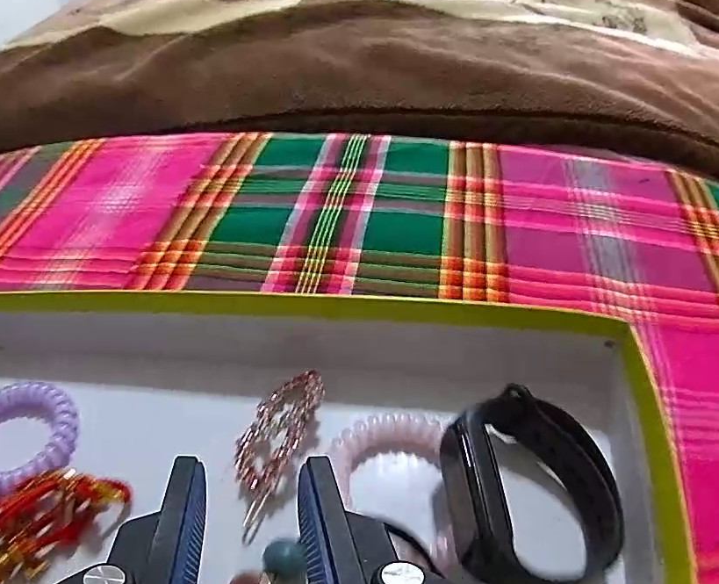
- the spot at pixel <203, 111> distance from viewpoint (centimeters): 60.6
- depth to the spot at pixel <406, 49> (centimeters): 61.9
- distance camera to the spot at pixel <264, 415> (centimeters): 17.7
- closest between the spot at pixel <326, 509> and the spot at pixel <33, 4>: spot at pixel <326, 509>
- estimated depth of the spot at pixel <241, 356> (centimeters): 19.2
- range to the spot at pixel <548, 417> (centimeters): 15.8
